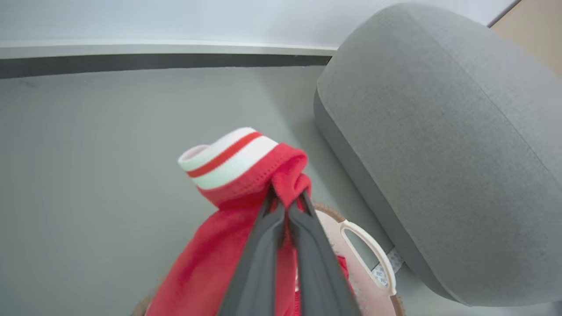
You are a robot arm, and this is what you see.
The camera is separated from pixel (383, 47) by 14.2 inches.
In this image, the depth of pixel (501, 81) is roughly 11.7 inches.
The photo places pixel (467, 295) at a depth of 14.0 inches.
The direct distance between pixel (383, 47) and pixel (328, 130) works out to 7.8 inches.
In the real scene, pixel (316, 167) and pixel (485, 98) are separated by 13.1 inches, point to point.
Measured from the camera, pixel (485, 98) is 11.5 inches away.
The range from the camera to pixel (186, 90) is 19.4 inches.
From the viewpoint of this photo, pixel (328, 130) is 19.9 inches away.
